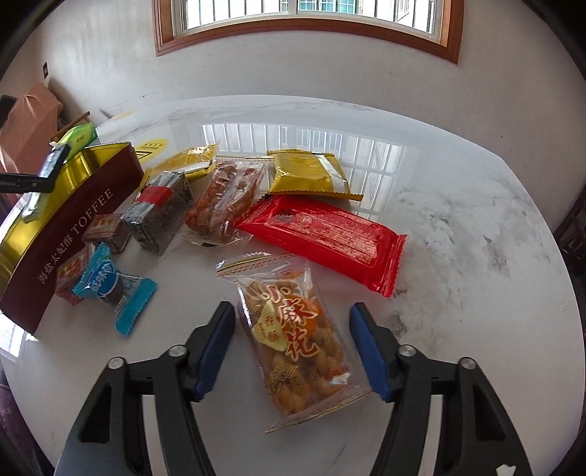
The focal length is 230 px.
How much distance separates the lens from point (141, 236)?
0.447 ft

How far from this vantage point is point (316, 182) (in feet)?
0.538

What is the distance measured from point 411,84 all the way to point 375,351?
1106mm

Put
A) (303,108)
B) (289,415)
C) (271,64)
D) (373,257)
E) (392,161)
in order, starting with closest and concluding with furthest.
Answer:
(289,415)
(373,257)
(392,161)
(303,108)
(271,64)

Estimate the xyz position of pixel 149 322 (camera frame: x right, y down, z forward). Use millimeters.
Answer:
(-90, 46, 116)

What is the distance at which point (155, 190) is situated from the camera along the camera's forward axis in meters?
0.143

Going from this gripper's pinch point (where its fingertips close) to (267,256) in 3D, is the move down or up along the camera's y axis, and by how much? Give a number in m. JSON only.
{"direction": "up", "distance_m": 0.032}

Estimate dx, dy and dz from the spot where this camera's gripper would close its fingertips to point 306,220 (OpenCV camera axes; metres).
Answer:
(0.008, -0.056, 0.019)

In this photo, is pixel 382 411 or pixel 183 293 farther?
pixel 183 293

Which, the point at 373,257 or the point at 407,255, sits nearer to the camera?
the point at 373,257

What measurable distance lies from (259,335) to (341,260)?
0.063 metres

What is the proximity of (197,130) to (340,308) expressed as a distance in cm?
34.3

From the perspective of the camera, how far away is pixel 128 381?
5.3cm

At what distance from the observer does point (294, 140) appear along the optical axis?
26.8 cm

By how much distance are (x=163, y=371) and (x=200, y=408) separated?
49 mm

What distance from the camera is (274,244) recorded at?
0.149 m

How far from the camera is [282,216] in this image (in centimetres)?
15.0

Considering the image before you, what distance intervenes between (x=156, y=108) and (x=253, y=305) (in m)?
0.675

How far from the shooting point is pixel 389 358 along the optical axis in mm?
69

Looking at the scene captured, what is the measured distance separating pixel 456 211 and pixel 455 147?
0.232 metres

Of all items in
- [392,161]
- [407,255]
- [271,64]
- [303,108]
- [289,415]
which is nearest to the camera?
[289,415]

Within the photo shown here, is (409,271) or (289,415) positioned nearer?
(289,415)

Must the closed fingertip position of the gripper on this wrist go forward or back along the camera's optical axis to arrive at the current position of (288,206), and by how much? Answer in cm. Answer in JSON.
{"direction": "forward", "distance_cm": 2.8}

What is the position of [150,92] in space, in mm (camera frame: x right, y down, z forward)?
(-879, -970, 932)

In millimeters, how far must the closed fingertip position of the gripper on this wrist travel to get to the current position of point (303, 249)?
38

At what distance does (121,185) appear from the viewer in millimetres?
187

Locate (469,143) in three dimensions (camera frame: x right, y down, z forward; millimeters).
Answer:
(393, -234, 342)
